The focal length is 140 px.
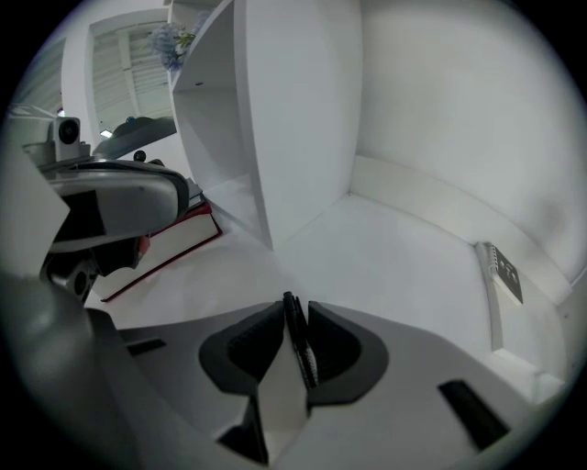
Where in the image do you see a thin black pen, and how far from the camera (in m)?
[298,345], 0.095 m

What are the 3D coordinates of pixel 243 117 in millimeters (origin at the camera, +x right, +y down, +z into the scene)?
(-37, -84, 78)

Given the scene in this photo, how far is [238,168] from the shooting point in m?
0.344

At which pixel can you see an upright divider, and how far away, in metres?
(293, 119), 0.101 metres

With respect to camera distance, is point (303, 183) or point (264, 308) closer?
point (264, 308)

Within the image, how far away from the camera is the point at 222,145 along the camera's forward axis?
280 mm

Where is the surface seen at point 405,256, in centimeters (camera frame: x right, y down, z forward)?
(14.2, 2.8, 15.1)

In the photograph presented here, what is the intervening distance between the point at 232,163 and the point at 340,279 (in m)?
0.369

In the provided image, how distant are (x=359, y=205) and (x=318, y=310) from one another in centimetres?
21.7

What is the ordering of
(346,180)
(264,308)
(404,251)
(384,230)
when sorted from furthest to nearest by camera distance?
(346,180) → (384,230) → (404,251) → (264,308)

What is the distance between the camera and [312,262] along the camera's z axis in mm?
153

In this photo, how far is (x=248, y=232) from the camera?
18.8 centimetres

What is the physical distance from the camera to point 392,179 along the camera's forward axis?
8.68 inches

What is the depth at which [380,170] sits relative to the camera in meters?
0.226

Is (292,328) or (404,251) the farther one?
(404,251)

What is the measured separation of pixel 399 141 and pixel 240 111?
10.28 inches

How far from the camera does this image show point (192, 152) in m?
0.236

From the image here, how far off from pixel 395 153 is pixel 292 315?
30.1 centimetres

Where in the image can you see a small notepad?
[500,274]

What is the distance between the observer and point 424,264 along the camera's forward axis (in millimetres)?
139
